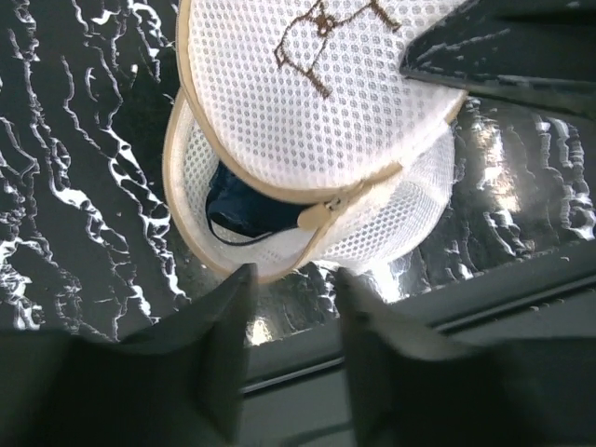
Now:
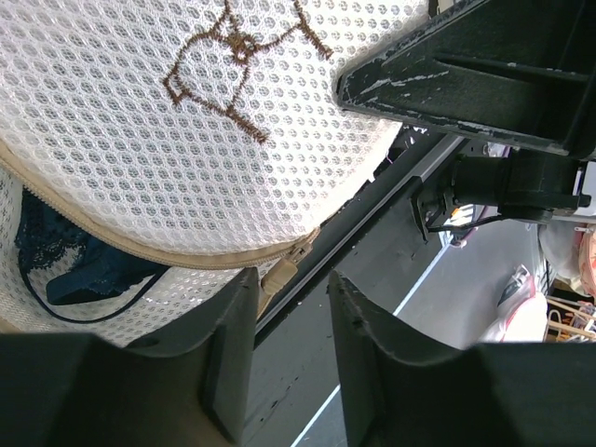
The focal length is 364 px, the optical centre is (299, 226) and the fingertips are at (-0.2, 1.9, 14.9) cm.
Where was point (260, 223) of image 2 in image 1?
[310, 163]
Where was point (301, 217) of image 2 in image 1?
[343, 165]
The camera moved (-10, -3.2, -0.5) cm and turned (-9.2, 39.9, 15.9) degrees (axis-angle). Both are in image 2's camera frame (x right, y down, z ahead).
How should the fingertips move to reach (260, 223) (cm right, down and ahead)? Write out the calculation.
Same point in image 1: (310, 163)
Lens distortion: small
Corrected for the turn = (310, 163) rotated by (9.2, -39.9, -15.9) degrees = (-30, 113)
Parallax in x = -30 - 260 = -290 px
Pixels from centre = -30 - 299 = -329 px
Depth = (focal length × move right - pixels from centre × move ahead) / parallax = (364 × (-10) - (-329) × (-0.5)) / (-290) = (-3640 - 164.5) / (-290) = -3804.5 / (-290) = 13.1 cm
Right of the camera = (x - centre x) × depth / focal length = (260 - 299) × 13.1 / 364 = -1.4 cm
Down from the camera = (y - centre y) × depth / focal length = (223 - 226) × 13.1 / 364 = -0.1 cm
Offset = (right, down, depth) - fingertips = (-1.4, -0.1, 13.1) - (-0.2, 1.9, 14.9) = (-1.2, -2.0, -1.8) cm
Between the fingers? no
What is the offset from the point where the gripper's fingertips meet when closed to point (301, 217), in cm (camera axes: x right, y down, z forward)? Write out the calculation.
Same point in image 1: (343, 165)
Lens distortion: small
Corrected for the turn = (343, 165) rotated by (9.2, -39.9, -15.9) degrees = (25, 111)
Parallax in x = 25 - 301 = -276 px
Pixels from centre = 25 - 299 = -274 px
Depth = (focal length × move right - pixels from centre × move ahead) / parallax = (364 × (-10) - (-274) × (-0.5)) / (-276) = (-3640 - 137) / (-276) = -3777 / (-276) = 13.7 cm
Right of the camera = (x - centre x) × depth / focal length = (301 - 299) × 13.7 / 364 = 0.1 cm
Down from the camera = (y - centre y) × depth / focal length = (217 - 226) × 13.7 / 364 = -0.3 cm
Offset = (right, down, depth) - fingertips = (0.1, -0.3, 13.7) - (-0.2, 1.9, 14.9) = (0.3, -2.2, -1.2) cm
Between the fingers? no
